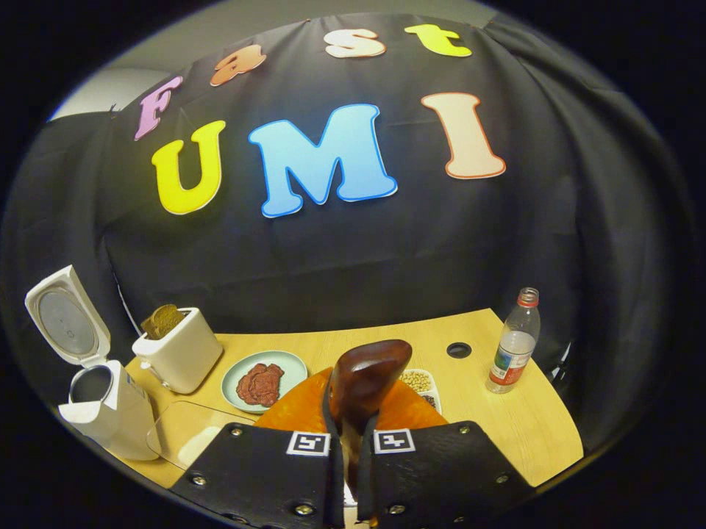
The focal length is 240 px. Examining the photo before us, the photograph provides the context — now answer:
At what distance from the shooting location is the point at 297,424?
0.07 meters

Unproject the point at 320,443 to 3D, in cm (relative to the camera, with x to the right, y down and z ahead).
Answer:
(-1.1, 7.0, 5.9)

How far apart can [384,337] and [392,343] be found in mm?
494

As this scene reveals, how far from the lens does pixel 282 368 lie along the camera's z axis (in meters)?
0.48

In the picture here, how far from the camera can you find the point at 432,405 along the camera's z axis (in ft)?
1.02

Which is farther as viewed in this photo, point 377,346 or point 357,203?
point 357,203

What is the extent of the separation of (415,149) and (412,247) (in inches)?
10.91

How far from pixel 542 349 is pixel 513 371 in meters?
0.43

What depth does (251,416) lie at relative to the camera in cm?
34.7

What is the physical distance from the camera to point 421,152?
0.50 m

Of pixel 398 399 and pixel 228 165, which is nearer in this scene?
pixel 398 399

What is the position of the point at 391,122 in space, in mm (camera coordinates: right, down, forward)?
(98, -405, 489)

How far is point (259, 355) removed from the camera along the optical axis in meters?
0.51

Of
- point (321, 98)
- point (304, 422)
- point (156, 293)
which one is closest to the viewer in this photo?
point (304, 422)

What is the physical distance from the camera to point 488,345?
42.9 centimetres

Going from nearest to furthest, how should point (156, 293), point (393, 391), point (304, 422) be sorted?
1. point (304, 422)
2. point (393, 391)
3. point (156, 293)

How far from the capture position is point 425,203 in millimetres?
530

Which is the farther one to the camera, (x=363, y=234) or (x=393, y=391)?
(x=363, y=234)

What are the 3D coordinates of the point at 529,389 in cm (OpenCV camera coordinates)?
(32.7, 25.7, 28.4)

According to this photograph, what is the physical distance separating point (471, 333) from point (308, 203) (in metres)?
0.53

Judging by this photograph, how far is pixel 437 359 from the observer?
431 mm

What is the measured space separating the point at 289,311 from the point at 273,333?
0.12 metres

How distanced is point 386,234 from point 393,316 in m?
0.25
